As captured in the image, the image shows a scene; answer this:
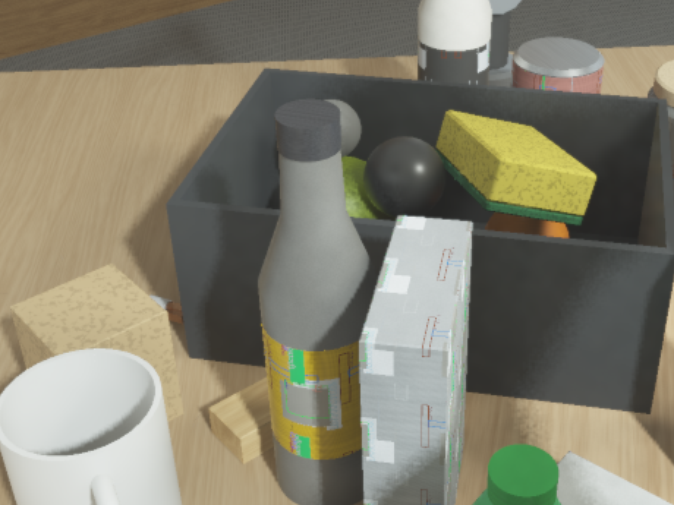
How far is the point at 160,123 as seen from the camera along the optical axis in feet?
3.179

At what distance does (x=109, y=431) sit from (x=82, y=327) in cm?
6.0

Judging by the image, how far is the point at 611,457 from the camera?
59.3cm

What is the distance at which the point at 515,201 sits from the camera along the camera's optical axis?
2.059ft

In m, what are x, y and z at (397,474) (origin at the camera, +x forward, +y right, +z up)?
(0.477, 0.029, -0.104)

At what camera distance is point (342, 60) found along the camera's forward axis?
1077 mm

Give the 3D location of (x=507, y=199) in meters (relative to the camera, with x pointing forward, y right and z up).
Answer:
(0.626, 0.106, 0.033)

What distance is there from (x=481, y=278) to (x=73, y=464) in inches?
9.72

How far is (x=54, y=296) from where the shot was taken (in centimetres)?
61.2

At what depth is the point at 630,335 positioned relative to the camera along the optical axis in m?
0.591

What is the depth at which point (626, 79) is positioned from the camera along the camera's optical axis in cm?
101.7

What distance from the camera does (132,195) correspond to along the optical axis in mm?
862

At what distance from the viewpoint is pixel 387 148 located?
67.9 centimetres

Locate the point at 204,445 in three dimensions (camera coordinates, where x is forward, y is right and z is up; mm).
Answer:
(618, -79, -115)
